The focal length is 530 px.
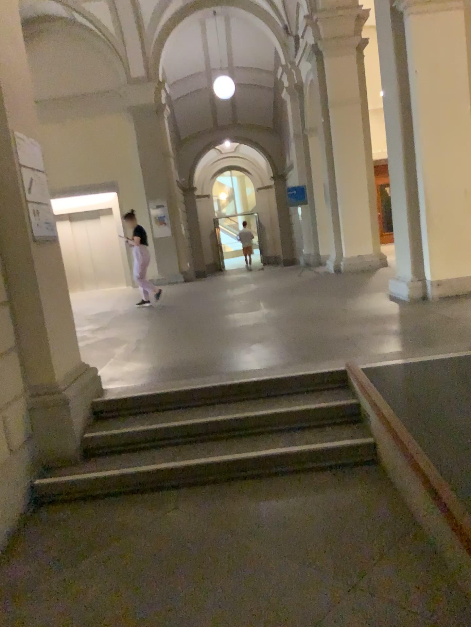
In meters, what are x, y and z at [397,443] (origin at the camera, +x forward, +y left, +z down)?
(2.56, -0.79, 0.64)

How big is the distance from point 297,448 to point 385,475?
520 mm

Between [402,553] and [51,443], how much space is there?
2169 millimetres

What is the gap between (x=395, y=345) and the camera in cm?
410

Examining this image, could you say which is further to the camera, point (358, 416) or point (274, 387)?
point (274, 387)

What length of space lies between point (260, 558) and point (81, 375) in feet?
6.10

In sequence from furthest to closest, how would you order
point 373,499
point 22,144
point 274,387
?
1. point 274,387
2. point 22,144
3. point 373,499

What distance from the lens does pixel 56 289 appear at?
3.60 m

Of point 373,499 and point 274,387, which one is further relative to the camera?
point 274,387

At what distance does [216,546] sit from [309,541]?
0.43 m

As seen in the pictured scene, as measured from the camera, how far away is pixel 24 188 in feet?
10.6

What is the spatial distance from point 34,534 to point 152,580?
2.86 feet

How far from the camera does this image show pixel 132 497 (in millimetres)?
3049

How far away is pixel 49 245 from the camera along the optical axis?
3.56 m

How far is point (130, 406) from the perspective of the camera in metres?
3.71

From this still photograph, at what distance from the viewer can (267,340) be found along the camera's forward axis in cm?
483

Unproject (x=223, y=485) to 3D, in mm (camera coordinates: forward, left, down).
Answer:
(3051, 77, 1008)

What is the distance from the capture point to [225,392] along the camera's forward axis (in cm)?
367

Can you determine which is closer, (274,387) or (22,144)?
(22,144)

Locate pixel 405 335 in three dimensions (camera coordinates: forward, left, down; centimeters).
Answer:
(433, -139, 20)

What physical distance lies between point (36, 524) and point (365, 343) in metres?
2.72

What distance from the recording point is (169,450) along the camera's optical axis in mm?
3324

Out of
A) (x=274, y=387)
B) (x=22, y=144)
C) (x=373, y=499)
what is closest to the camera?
(x=373, y=499)
